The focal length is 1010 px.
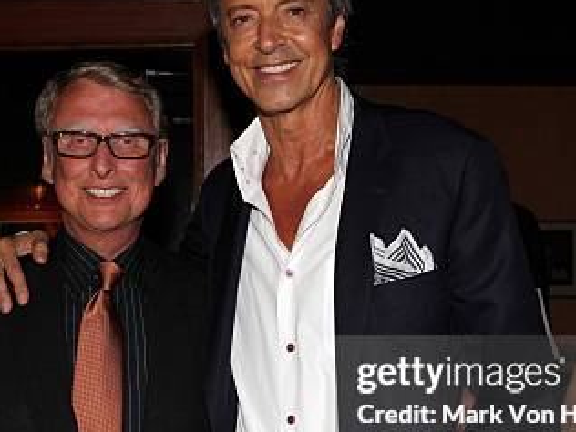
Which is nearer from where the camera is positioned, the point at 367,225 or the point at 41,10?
the point at 367,225

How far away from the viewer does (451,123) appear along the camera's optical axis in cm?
188

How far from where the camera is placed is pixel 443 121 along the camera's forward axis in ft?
6.19

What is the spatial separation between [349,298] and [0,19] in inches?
60.9

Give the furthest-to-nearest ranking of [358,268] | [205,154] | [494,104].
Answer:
[494,104] > [205,154] > [358,268]

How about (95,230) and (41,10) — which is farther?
(41,10)

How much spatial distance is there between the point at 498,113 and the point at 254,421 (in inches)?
225

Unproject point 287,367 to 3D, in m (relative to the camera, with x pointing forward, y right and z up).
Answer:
(1.84, 0.00, -0.28)

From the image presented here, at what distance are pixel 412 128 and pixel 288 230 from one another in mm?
304

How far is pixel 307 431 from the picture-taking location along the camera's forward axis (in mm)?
1813

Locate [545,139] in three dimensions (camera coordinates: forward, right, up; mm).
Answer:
(7262, 1814, 536)

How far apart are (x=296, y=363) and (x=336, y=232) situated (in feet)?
0.82

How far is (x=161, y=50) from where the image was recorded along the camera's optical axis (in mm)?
2822

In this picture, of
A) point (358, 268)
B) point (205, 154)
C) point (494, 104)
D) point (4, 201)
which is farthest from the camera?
point (494, 104)

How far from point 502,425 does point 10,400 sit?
34.8 inches

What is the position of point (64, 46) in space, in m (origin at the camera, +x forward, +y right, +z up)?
(2.82, -0.62, 0.47)

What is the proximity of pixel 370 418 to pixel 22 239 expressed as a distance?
792 mm

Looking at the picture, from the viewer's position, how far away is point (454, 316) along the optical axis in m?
1.81

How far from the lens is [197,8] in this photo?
2782 millimetres

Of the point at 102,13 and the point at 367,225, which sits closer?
the point at 367,225

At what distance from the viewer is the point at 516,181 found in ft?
23.7

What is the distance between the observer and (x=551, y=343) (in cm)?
187

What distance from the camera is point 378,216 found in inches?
70.9
